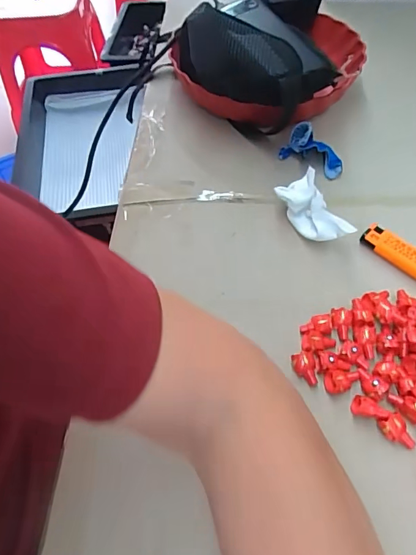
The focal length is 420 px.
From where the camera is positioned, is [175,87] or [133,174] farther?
[175,87]

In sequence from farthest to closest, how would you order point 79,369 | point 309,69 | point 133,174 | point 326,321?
point 133,174, point 309,69, point 326,321, point 79,369

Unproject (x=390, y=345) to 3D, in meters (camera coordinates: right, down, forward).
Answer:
(0.139, 0.052, 0.322)

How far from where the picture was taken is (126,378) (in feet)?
0.548

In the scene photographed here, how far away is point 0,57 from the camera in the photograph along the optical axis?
4.772ft

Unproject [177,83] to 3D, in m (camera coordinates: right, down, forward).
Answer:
(-0.041, -0.256, 0.556)

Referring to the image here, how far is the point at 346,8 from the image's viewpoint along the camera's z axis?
698 mm

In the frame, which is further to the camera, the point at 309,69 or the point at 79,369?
the point at 309,69

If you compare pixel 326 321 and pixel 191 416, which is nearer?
pixel 191 416

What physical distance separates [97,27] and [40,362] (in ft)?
4.708

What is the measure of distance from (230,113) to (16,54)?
1259mm

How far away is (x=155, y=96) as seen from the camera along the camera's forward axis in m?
0.554

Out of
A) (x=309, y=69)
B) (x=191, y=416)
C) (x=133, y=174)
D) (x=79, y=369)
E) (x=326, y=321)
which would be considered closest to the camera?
(x=79, y=369)

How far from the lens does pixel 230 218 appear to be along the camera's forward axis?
418 millimetres

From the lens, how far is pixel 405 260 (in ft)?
1.215

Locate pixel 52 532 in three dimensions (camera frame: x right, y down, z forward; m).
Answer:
(-0.106, 0.173, 0.287)

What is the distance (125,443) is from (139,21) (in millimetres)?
1117

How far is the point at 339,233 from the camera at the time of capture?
370mm

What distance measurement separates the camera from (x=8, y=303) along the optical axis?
0.158 metres

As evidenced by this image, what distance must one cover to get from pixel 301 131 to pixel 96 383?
0.384 meters

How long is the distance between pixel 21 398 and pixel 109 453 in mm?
147

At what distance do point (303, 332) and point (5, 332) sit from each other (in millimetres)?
239

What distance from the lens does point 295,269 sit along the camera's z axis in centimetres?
38.3
